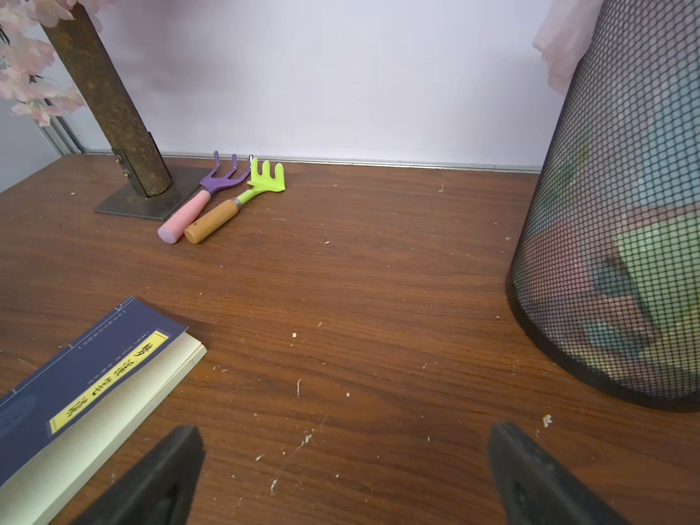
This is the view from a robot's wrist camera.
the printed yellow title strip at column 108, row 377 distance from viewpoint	0.269m
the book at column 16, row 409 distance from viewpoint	0.252m
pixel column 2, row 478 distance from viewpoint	0.215m
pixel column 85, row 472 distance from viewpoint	0.217m
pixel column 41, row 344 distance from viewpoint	0.303m
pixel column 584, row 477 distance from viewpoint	0.220m
